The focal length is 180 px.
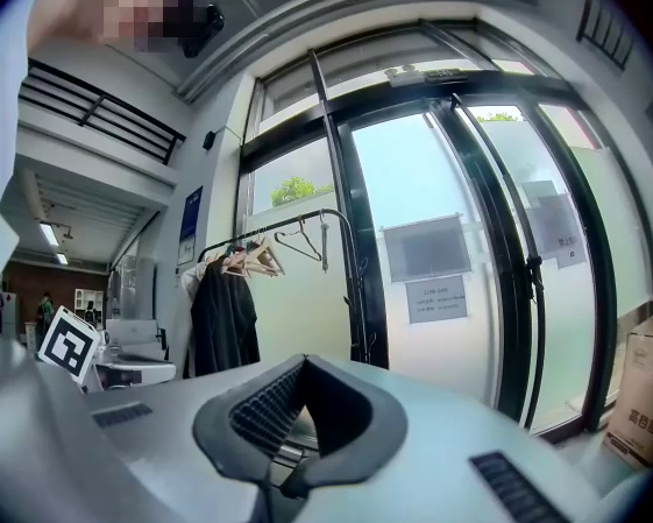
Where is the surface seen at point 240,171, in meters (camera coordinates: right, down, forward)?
(-0.763, -0.818, 1.374)

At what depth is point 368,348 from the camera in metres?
0.614

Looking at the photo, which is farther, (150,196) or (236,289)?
(150,196)

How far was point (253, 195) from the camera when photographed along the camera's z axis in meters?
1.442

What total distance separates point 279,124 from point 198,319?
5.386 feet

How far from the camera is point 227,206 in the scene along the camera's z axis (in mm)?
1223

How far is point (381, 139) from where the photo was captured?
104.9 cm

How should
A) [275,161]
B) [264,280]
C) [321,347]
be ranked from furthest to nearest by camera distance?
[275,161] → [264,280] → [321,347]

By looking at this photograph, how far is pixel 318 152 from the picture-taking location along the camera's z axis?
4.118 feet

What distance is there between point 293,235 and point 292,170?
1.920 feet

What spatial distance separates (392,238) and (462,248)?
369 millimetres

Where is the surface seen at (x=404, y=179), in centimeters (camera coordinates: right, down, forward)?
(46.6, -47.8, 95.5)

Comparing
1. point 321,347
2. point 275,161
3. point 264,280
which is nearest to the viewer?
point 321,347

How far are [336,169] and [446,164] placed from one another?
665 millimetres

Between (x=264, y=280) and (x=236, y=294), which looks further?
(x=264, y=280)

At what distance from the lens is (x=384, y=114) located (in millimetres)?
1053

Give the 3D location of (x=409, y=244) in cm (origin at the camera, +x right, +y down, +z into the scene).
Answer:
(43.8, -9.2, 89.4)

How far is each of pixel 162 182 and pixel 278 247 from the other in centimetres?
168.2

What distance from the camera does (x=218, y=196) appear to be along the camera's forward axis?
1148mm

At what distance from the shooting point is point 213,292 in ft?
2.113

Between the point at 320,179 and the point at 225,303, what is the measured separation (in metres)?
1.009

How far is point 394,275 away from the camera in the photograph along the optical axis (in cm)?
89.8
